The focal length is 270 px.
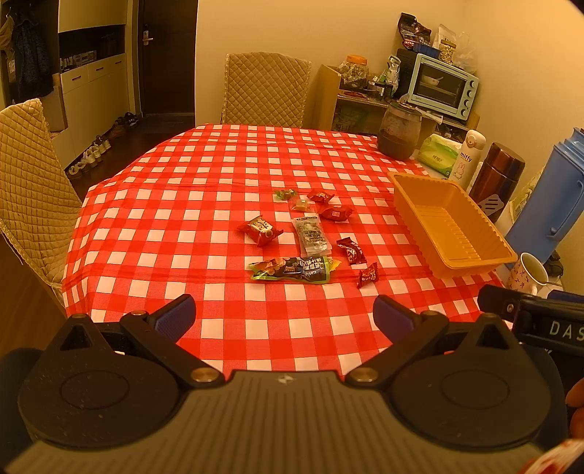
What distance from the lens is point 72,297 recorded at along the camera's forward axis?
342mm

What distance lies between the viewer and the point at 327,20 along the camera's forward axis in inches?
46.43

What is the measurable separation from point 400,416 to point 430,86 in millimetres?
1602

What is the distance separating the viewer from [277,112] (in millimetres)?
1322

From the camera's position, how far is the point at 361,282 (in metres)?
0.382

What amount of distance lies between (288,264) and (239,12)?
4.831ft

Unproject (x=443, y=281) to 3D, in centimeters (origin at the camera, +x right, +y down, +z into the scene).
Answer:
(27.6, 8.9, 40.9)

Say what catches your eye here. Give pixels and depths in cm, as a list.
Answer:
- cloth (218,164): 60.8 cm
- snacks (302,237): 43.0 cm

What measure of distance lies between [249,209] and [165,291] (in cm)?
22.1

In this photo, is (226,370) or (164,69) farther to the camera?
(164,69)

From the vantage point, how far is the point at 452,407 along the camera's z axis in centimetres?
4.2

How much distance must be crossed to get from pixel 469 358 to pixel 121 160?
2572mm

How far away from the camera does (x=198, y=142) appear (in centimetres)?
68.7

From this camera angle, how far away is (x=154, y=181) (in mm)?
527

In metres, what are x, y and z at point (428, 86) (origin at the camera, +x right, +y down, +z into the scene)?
(0.786, -0.778, 1.178)

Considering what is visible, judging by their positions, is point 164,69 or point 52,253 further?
point 164,69

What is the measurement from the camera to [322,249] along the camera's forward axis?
1.365ft
